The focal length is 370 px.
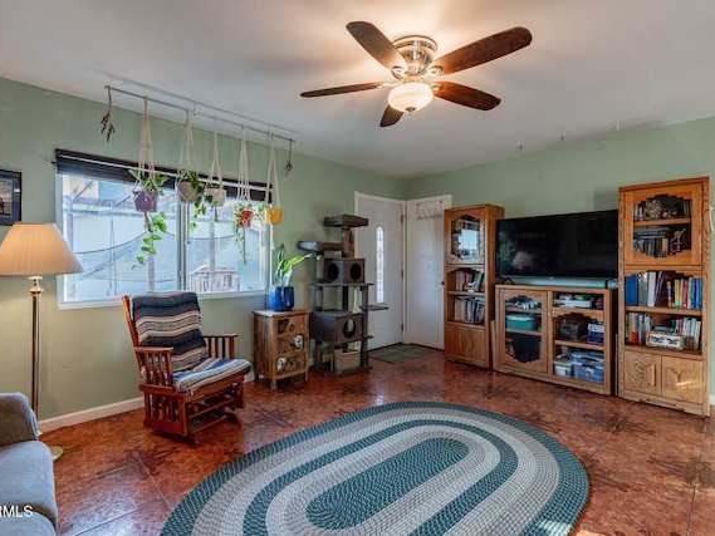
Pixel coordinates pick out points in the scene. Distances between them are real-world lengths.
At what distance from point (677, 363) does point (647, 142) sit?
1.94 metres

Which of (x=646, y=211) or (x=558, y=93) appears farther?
(x=646, y=211)

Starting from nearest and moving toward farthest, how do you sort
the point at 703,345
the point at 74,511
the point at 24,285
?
the point at 74,511 < the point at 24,285 < the point at 703,345

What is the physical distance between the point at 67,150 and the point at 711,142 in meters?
5.07

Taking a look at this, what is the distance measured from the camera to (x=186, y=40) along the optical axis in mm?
2017

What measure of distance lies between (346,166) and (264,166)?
1.17 m

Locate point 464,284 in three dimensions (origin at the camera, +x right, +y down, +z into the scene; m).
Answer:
(1.30, 0.20, 4.63)

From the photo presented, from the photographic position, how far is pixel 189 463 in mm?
2207

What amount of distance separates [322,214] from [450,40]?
2.58 metres

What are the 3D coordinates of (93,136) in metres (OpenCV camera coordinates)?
(-2.01, -1.00, 2.77)

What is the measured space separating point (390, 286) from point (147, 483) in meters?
3.74

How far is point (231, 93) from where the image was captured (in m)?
2.68

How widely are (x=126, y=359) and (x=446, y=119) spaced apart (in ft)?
10.8

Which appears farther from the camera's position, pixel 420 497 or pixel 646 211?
pixel 646 211

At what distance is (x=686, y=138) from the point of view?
3.29 meters

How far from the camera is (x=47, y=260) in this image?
6.86ft

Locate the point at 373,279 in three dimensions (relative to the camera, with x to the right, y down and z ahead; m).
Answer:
(0.21, 0.15, 5.07)

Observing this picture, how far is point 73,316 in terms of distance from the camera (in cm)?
270

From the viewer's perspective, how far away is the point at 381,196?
5.13 meters

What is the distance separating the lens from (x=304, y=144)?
388cm

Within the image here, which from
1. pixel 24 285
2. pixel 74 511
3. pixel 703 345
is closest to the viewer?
pixel 74 511

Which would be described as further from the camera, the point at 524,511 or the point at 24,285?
the point at 24,285

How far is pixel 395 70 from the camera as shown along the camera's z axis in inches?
83.7
